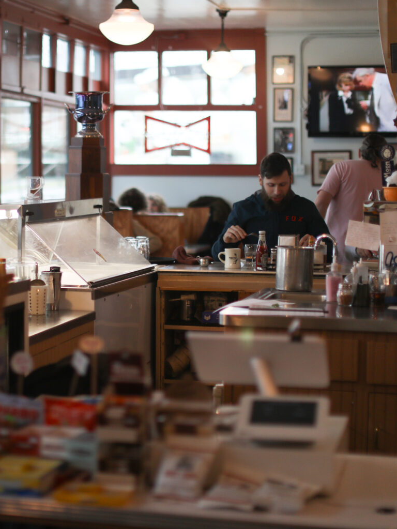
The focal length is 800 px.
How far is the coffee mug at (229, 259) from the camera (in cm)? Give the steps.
Opposite edges: (217, 257), (240, 257)
True span ~ 14.6 cm
Apparent span = 240 - 217 = 23 px
Depth = focal length * true span / apparent span = 800 * 14.6 / 23 = 507.8 cm
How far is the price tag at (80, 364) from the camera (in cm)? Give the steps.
Opposite edges: (79, 349), (79, 376)
True span ~ 5.7 cm
Apparent span = 376 - 349 = 27 px
Depth = focal length * true span / apparent span = 800 * 5.7 / 27 = 168.9 cm
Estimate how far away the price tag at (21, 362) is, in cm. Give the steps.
Opposite edges: (23, 350), (23, 376)
True span ~ 5.6 cm
Apparent span = 376 - 350 = 26 px
Depth = focal length * true span / apparent span = 800 * 5.6 / 26 = 172.3 cm
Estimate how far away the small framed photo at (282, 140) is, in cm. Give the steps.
Opposite edges: (284, 127), (284, 153)
True span ~ 30.6 cm
Apparent span = 153 - 127 = 26 px
Depth = focal length * true span / apparent span = 800 * 30.6 / 26 = 941.5 cm
